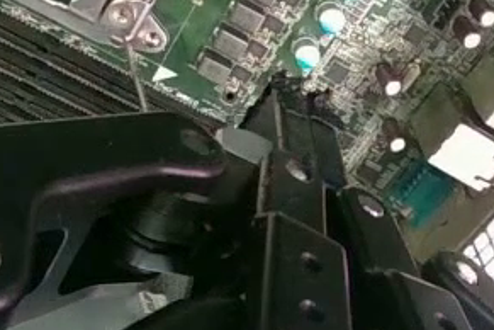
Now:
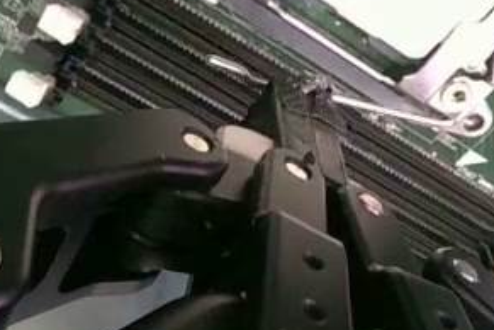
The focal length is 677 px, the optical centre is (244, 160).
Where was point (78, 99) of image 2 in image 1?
out of view
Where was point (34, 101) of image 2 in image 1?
out of view
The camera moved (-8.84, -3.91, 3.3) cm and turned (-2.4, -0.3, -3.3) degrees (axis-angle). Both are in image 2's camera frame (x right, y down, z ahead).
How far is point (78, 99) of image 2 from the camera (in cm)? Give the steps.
Match in image 1: out of view, so can't triangulate
Depth ≈ 18.3 cm
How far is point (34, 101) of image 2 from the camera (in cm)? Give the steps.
Match in image 1: out of view, so can't triangulate
Depth ≈ 16.6 cm
